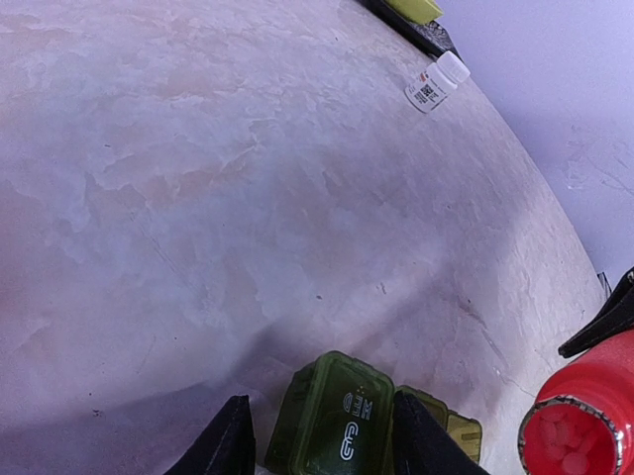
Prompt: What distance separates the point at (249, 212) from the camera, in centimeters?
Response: 13.7 cm

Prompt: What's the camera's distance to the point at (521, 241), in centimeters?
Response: 30.0 cm

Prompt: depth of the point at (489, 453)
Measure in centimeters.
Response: 14.7 cm

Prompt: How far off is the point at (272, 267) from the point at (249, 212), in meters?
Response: 0.024 m

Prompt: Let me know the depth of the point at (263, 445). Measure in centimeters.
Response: 9.6 cm

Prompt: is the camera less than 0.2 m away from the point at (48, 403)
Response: yes

